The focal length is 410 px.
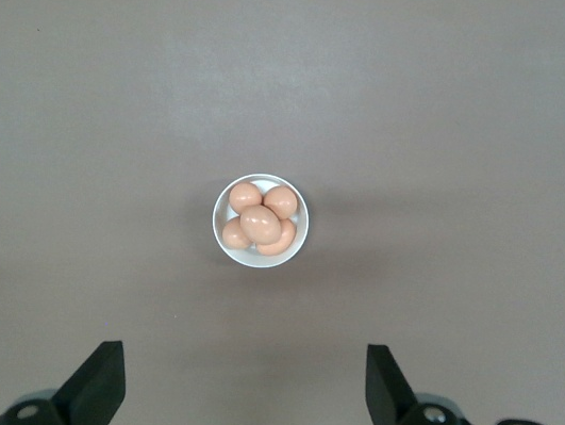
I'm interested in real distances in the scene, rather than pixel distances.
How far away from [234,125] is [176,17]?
0.152 metres

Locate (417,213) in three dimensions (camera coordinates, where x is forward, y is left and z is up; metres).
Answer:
(0.557, -0.182, -0.001)

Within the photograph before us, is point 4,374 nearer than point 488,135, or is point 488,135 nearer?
point 488,135

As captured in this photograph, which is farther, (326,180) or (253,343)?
(253,343)

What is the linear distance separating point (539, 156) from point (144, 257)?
0.549 metres

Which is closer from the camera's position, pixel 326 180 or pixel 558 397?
pixel 326 180

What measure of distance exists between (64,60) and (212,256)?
0.319 metres

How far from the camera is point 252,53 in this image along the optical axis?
1.696 feet

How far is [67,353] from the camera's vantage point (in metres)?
0.593

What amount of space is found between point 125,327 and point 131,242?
0.416 feet

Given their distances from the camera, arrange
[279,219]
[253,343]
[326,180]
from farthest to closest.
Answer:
[253,343]
[326,180]
[279,219]

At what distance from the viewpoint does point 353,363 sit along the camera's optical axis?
597mm

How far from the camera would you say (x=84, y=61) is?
51.7cm

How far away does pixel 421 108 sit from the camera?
53.1cm

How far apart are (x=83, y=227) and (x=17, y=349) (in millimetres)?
214

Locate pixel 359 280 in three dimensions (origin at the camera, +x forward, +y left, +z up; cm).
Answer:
(57.4, -10.6, -9.4)

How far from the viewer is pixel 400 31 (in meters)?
0.513

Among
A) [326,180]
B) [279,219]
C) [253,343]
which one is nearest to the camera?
[279,219]

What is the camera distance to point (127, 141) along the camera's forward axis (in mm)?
536

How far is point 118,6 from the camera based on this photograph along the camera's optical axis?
1.658 ft

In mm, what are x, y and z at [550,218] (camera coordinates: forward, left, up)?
(559, -363, -9)

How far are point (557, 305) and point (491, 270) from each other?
0.110 metres

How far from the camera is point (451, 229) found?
22.10 inches
